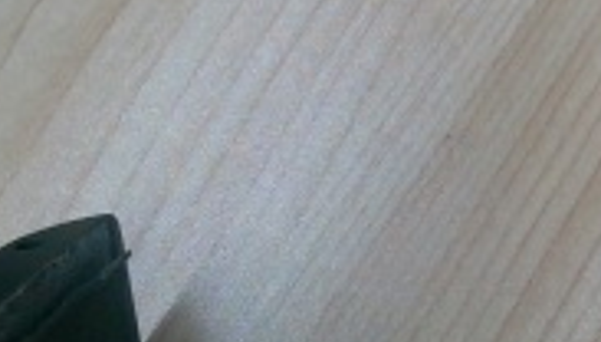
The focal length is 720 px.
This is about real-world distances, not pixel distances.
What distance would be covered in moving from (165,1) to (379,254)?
60 mm

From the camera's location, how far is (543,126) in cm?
10.9

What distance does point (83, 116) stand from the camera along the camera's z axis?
12.3cm

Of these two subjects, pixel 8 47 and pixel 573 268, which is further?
pixel 8 47

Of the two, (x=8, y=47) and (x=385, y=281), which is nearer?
(x=385, y=281)

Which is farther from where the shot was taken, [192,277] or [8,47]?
[8,47]

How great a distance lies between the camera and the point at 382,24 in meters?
0.123

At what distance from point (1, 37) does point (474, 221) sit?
85 millimetres

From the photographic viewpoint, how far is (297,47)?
123mm

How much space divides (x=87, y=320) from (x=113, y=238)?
0.012 metres

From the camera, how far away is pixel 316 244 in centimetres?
10.6

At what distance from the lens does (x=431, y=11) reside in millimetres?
123

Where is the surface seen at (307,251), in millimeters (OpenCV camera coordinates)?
(1, 12, 106)

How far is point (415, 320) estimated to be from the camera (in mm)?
98

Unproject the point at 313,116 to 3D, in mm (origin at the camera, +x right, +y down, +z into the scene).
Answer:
(3, -8, 116)

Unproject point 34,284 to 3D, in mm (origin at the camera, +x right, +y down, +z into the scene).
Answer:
(-24, 11, 71)

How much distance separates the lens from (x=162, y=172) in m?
0.116

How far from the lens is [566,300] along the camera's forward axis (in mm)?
96

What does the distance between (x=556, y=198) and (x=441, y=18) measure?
0.038m

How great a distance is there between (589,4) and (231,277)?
75 mm

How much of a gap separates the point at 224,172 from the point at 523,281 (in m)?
0.048
